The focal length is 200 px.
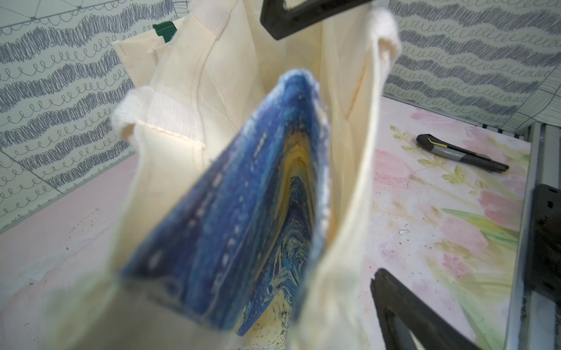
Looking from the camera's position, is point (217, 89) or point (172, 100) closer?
point (172, 100)

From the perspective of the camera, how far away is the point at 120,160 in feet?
1.637

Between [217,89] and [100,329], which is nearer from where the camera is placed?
[100,329]

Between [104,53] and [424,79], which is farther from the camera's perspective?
[424,79]

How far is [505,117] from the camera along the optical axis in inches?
19.19

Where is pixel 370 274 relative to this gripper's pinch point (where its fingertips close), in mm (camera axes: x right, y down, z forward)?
(137, 93, 193)

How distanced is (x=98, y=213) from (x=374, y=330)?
507 millimetres

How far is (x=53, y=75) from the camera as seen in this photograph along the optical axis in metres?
0.364

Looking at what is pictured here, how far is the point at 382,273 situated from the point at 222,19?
0.251 metres

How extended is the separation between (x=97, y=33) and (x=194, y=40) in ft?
1.225

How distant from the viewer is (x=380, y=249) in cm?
30.8

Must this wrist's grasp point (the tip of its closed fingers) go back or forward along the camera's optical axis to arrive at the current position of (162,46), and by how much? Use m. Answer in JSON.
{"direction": "forward", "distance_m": 0.156}

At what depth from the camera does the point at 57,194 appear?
44.5cm

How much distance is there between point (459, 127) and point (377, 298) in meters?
0.554

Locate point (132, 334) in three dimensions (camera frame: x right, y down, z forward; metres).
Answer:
(-0.044, 0.047, 0.060)

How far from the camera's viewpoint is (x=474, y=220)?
0.324m

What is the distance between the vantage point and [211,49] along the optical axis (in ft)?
0.627

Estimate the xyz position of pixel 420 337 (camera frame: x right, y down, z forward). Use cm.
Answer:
(4.9, 5.3, 6.7)

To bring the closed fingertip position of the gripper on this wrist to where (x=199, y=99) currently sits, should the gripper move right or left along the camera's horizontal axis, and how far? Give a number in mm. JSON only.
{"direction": "left", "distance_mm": 62}

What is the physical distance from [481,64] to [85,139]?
36.41 inches

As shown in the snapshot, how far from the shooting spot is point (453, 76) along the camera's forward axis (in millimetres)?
510

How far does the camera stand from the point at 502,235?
307 millimetres

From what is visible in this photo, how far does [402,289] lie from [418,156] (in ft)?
1.412

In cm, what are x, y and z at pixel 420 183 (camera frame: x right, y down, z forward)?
(27.7, 2.3, 37.8)

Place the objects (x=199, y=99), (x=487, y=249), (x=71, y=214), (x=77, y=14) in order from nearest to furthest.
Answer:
(x=199, y=99)
(x=487, y=249)
(x=77, y=14)
(x=71, y=214)

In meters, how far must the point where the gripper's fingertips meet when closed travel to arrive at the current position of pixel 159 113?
0.105

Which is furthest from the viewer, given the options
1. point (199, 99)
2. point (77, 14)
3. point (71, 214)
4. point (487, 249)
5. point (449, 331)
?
point (71, 214)
